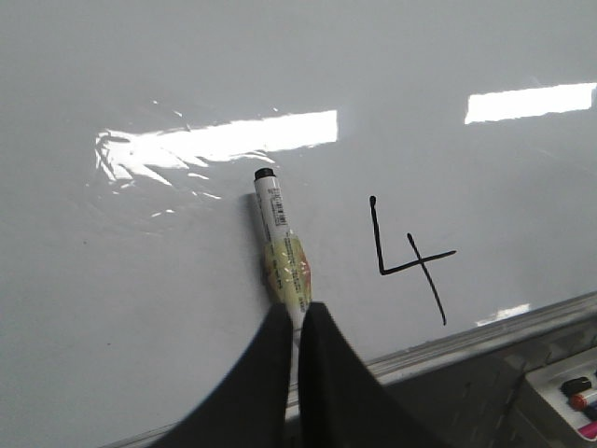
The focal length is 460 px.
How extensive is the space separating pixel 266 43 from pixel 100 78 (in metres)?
0.124

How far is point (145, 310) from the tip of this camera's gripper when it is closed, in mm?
183

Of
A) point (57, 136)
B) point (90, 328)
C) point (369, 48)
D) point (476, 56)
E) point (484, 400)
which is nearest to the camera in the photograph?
point (90, 328)

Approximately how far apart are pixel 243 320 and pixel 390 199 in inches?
5.76

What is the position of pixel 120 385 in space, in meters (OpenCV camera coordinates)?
(-0.099, 0.100, 0.257)

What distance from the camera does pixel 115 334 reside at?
0.263 m

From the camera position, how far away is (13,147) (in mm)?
271

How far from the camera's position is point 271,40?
1.166 feet

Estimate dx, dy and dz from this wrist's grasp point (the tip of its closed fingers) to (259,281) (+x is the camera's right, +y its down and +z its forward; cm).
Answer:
(-2.5, 1.7, 18.5)

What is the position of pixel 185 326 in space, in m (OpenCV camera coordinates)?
(-0.068, 0.073, 0.277)

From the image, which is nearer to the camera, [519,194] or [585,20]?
[519,194]

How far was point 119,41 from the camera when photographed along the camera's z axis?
0.311 m

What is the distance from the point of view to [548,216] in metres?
0.412

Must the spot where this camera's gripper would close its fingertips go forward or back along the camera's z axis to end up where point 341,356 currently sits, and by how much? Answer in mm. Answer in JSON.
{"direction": "back", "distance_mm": 30}

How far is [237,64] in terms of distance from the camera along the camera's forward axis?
0.339 metres

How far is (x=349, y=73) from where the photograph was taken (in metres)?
0.374

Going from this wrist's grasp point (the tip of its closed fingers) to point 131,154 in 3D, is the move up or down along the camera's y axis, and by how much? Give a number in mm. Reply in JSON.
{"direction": "up", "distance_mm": 65}

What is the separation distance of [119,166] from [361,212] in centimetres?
17.0

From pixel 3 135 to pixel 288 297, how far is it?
7.56 inches

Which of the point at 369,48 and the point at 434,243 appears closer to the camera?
the point at 434,243

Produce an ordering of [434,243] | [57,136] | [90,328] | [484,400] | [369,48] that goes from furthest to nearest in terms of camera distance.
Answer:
[484,400] → [369,48] → [434,243] → [57,136] → [90,328]

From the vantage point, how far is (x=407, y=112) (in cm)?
38.6

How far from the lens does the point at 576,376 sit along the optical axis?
53.7 cm

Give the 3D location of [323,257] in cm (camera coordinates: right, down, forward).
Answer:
(1.7, 3.6, 32.2)

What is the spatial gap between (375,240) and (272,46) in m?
0.167

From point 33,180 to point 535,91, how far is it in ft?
1.431

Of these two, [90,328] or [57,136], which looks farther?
[57,136]
